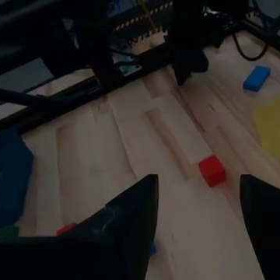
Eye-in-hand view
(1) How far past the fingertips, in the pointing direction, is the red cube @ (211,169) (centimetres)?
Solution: 23.7 cm
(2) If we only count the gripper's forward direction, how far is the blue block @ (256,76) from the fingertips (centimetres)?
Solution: 41.4 cm
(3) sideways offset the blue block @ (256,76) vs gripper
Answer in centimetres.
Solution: Right: 14.5 cm
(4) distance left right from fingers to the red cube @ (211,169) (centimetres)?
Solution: Right: 4.0 cm
